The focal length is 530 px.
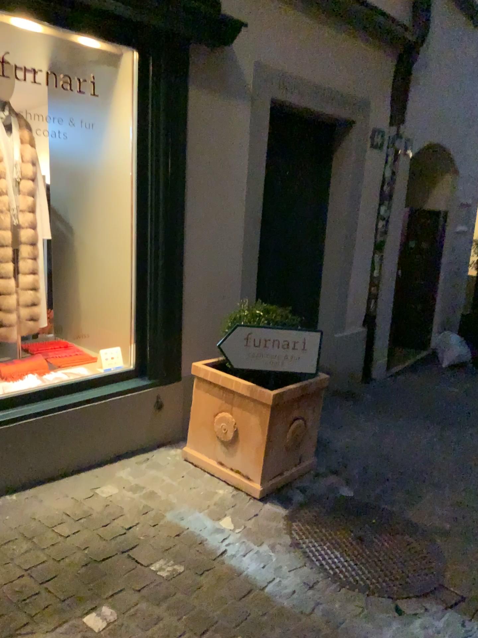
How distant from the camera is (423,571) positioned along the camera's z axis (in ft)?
7.35

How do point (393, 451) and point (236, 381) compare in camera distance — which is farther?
point (393, 451)

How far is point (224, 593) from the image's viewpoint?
1955 mm

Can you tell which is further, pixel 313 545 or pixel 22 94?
pixel 22 94

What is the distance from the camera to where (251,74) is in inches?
128

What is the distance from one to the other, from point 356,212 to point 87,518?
10.8 feet

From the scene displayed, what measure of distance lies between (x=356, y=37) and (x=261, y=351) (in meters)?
2.72

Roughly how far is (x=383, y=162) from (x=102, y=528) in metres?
3.73

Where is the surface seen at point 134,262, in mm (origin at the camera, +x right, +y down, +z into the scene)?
(-573, -278, 2926)

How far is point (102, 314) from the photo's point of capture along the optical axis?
11.9ft

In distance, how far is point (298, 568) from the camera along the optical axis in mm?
2160

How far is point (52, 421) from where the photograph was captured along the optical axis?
2.60 m

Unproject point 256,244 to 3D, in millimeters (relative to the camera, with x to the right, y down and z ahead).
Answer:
(129, -473, 3695)

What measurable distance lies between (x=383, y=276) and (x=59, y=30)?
11.2 ft

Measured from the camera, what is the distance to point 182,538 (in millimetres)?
2238

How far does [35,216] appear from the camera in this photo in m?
2.90

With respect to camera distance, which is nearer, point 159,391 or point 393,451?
point 159,391

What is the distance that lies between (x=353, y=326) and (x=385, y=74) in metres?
2.15

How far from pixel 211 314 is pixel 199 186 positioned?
0.82 m

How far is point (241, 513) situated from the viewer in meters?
2.50

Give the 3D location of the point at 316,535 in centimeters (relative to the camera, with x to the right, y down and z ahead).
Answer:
(36, 102, 241)

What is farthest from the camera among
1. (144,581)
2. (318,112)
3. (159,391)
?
(318,112)

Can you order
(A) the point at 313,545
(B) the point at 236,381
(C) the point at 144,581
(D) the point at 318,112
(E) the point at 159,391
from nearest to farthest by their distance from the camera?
1. (C) the point at 144,581
2. (A) the point at 313,545
3. (B) the point at 236,381
4. (E) the point at 159,391
5. (D) the point at 318,112
